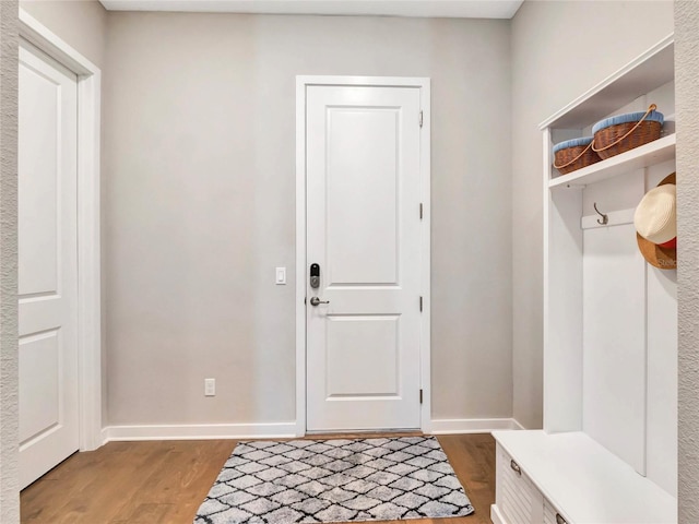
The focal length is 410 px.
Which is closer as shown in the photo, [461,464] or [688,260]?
[688,260]

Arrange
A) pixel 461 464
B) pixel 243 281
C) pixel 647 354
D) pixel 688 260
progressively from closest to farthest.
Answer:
pixel 688 260
pixel 647 354
pixel 461 464
pixel 243 281

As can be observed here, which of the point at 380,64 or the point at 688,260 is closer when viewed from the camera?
the point at 688,260

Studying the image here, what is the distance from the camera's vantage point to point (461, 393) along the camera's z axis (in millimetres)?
2820

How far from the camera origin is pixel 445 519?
6.06 ft

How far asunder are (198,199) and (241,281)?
62 centimetres

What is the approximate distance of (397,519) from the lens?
1.84 meters

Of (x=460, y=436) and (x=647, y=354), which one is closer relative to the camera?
(x=647, y=354)

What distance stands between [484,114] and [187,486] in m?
2.88

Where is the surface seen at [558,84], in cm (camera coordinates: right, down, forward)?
(115, -97, 225)

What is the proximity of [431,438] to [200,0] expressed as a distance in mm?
3179

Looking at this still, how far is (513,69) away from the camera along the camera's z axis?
2.78m

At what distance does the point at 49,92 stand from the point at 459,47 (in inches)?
99.5

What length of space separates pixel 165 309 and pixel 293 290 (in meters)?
0.86

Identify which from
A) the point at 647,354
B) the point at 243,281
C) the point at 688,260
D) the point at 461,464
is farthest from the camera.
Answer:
the point at 243,281

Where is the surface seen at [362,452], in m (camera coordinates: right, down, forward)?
(0.08, 1.14, 2.46)

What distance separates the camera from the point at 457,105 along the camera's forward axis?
2803 millimetres

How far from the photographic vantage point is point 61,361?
242cm

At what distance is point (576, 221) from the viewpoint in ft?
5.95

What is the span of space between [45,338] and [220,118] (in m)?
1.68

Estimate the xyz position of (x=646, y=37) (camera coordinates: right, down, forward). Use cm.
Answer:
(116, -88, 161)

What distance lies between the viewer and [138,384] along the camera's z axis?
273 cm

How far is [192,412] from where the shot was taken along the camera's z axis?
275 cm
